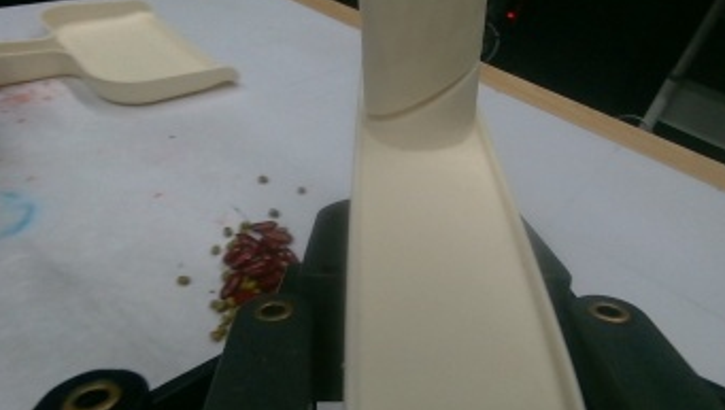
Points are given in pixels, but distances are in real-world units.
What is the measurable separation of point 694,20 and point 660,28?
0.312ft

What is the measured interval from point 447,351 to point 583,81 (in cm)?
186.0

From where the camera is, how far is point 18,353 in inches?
7.39

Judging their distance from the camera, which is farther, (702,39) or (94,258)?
(702,39)

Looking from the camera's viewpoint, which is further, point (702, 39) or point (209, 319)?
point (702, 39)

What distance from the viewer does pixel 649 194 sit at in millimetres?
333

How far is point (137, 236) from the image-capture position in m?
0.244

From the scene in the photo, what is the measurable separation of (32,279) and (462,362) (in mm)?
225

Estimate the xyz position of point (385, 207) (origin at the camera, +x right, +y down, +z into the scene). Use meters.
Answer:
(0.005, 0.001, 0.091)

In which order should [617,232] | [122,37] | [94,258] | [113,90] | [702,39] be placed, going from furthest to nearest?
[702,39]
[122,37]
[113,90]
[617,232]
[94,258]

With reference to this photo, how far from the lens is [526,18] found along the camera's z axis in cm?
179.5

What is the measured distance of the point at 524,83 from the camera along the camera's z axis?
501mm

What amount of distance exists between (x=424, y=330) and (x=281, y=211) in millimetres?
210

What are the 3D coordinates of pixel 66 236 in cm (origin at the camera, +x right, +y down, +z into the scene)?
(-15.1, 1.7, 23.9)

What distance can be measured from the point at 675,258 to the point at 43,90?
44.9 centimetres

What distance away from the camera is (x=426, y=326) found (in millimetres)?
72

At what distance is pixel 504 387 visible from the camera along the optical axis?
2.48 inches

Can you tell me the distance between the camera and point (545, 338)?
6.8 centimetres

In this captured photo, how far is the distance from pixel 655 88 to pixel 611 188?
142.2 cm

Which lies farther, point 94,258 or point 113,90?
point 113,90

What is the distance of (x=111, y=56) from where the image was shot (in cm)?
39.8

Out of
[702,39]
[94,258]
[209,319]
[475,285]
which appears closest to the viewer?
[475,285]

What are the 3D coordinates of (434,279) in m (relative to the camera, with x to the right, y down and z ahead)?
(0.012, 0.013, 0.078)
